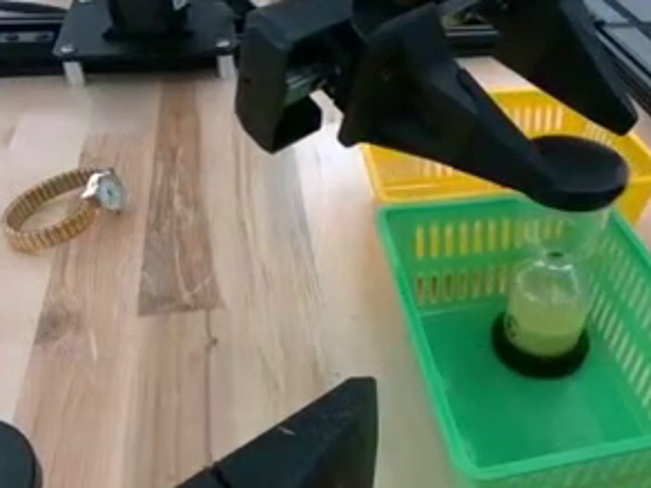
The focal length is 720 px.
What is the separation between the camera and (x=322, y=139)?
0.507m

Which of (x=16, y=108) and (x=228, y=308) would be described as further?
(x=16, y=108)

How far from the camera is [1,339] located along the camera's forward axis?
36.2 centimetres

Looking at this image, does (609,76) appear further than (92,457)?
No

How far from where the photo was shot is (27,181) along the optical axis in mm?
472

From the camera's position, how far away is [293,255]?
0.402 metres

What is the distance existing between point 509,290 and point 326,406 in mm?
244

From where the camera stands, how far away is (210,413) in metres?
0.317

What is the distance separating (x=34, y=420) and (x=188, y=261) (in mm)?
114

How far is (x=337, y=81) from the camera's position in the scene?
257 mm

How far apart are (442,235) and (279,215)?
0.412 feet

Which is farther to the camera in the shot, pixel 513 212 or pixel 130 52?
pixel 130 52

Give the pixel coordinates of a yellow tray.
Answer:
(645,168)

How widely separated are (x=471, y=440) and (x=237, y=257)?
17.0cm

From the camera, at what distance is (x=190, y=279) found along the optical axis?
1.281 ft

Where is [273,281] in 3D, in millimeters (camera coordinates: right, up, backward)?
(-25, -20, -385)

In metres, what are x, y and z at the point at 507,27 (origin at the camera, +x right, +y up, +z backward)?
(0.079, 0.094, -0.311)

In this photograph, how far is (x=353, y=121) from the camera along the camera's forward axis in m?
0.264
